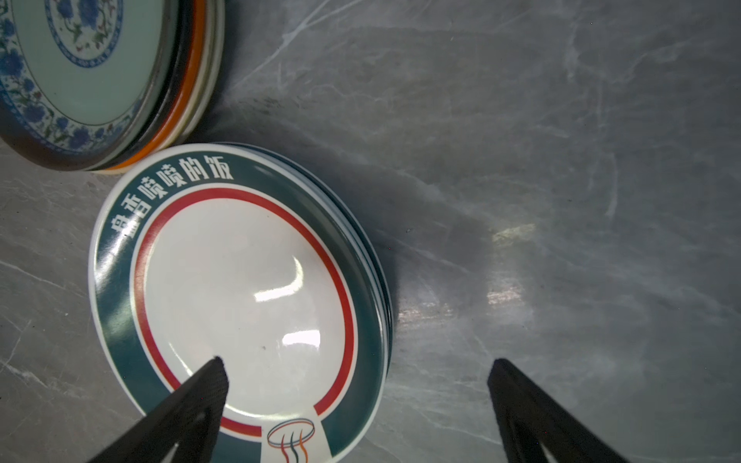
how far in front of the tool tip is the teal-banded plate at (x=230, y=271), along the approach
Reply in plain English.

The approach-axis offset between the TCP and the teal-banded plate at (x=230, y=271) is 58 mm.

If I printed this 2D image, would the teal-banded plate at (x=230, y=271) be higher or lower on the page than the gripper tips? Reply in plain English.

In the 2D image, the teal-banded plate at (x=230, y=271) appears higher than the gripper tips.

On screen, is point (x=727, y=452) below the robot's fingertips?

Yes.

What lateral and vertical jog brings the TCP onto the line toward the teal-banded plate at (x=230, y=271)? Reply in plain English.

The in-plane displacement between the gripper axis and the teal-banded plate at (x=230, y=271) amounts to 72 mm left and 0 mm up.

